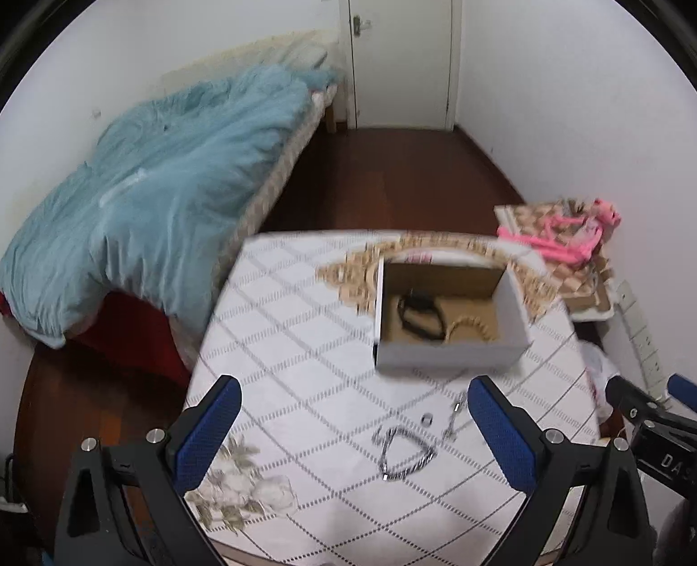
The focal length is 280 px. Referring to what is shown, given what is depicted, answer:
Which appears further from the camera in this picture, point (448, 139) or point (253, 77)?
point (448, 139)

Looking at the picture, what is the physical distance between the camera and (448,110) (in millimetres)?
1931

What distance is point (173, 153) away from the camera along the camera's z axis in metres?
0.641

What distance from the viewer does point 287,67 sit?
1.564 meters

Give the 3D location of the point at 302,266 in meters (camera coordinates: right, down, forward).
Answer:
(-0.074, -0.027, 0.445)

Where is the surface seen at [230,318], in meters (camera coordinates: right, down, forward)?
(-0.176, 0.052, 0.384)

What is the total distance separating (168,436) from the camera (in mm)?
62

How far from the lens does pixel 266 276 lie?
434 millimetres

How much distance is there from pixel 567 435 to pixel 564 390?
0.065m

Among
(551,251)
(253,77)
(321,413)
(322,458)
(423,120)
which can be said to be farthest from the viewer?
(423,120)

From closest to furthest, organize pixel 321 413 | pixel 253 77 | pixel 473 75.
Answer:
pixel 321 413 → pixel 253 77 → pixel 473 75

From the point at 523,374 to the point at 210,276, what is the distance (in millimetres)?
484

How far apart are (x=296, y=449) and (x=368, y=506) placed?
102 millimetres

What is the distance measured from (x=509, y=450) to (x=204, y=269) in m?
0.429

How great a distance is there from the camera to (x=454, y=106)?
189.3 centimetres

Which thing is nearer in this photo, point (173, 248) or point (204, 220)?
point (173, 248)

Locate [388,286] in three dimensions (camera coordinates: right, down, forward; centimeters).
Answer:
(5.4, 0.4, 37.8)

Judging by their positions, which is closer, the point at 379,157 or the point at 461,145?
the point at 379,157

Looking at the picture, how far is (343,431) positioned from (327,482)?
63 mm

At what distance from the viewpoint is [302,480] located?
239 millimetres

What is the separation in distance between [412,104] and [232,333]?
2330 millimetres

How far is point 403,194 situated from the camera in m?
1.377

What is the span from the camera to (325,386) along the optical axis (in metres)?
0.312
